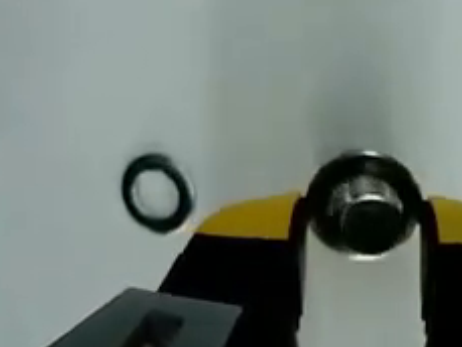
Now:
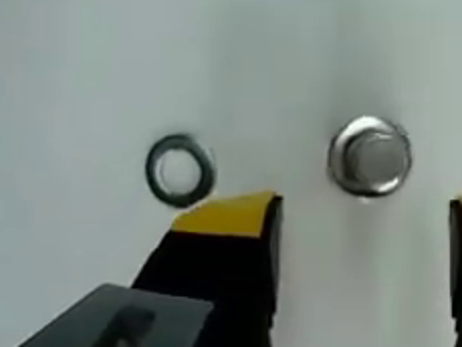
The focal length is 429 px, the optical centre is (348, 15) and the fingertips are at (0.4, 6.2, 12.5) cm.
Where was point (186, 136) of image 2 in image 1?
[164, 156]
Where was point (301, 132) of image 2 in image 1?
[290, 150]
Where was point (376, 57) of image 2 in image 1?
[374, 66]
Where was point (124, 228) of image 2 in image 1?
[106, 248]
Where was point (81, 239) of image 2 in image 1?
[67, 255]
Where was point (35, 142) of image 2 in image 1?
[18, 153]
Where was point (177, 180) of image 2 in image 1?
[155, 202]
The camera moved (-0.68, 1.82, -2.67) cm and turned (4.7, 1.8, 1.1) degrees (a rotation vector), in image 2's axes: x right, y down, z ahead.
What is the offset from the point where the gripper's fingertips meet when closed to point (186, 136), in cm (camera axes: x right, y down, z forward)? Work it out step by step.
In image 1: (164, 156)
Lens distortion: too large to triangulate
Depth ≈ 18.4 cm
Right of the camera ≈ -7.5 cm
Down from the camera ≈ 5.6 cm
From the fingertips = (right, down, depth) - fingertips = (-7.5, 5.6, 18.4) - (0.4, 6.2, 12.5) = (-7.9, -0.6, 5.9) cm
Between the fingers? no
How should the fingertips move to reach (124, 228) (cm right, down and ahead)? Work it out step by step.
In image 1: (106, 248)
Lens distortion: too large to triangulate
Depth ≈ 16.8 cm
Right of the camera ≈ -10.8 cm
Down from the camera ≈ 10.3 cm
From the fingertips = (right, down, depth) - fingertips = (-10.8, 10.3, 16.8) - (0.4, 6.2, 12.5) = (-11.2, 4.1, 4.3) cm
Between the fingers? no
